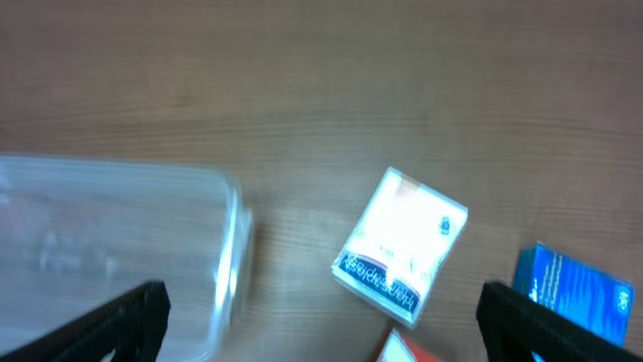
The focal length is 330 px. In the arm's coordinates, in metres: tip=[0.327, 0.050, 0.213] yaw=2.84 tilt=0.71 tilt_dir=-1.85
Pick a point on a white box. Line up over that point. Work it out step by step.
White box: pixel (402, 246)
Going straight down, the gripper lands at: (324, 281)
Offset right in the picture ≈ 0.067 m
Offset up in the picture ≈ 0.030 m
Picture right, in the arm's axes = (cos(yaw), sin(yaw)) = (cos(2.84), sin(2.84)) = (-0.955, 0.297)
Picture up, in the arm's axes = (-sin(yaw), cos(yaw)) = (-0.297, -0.955)
Move = offset right × picture right + offset up × picture up = 0.067 × (-0.955, 0.297) + 0.030 × (-0.297, -0.955) = (-0.073, -0.009) m
Target = tip + move = (0.327, 0.050) + (-0.073, -0.009) = (0.254, 0.041) m
Length of the move = √((-0.073)² + (-0.009)²) = 0.074 m
Lined up already (within 0.02 m)? 0.074 ≥ 0.02, so no
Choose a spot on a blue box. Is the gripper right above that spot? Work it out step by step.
Blue box: pixel (573, 296)
Going straight down, the gripper lands at: (324, 281)
Offset right in the picture ≈ 0.210 m
Offset up in the picture ≈ -0.011 m
Picture right, in the arm's axes = (cos(yaw), sin(yaw)) = (cos(2.84), sin(2.84)) = (-0.955, 0.297)
Picture up, in the arm's axes = (-sin(yaw), cos(yaw)) = (-0.297, -0.955)
Move = offset right × picture right + offset up × picture up = 0.210 × (-0.955, 0.297) + (-0.011) × (-0.297, -0.955) = (-0.197, 0.073) m
Target = tip + move = (0.327, 0.050) + (-0.197, 0.073) = (0.130, 0.123) m
Length of the move = √((-0.197)² + 0.073²) = 0.210 m
Lined up (within 0.02 m)? 0.210 ≥ 0.02, so no
